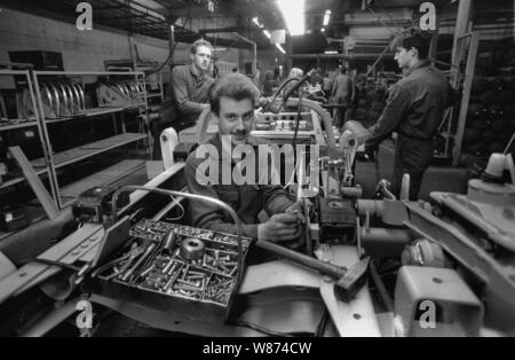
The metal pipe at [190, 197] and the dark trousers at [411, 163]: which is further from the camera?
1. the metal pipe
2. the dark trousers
2
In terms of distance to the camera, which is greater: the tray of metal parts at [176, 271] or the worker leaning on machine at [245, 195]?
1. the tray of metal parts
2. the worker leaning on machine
2
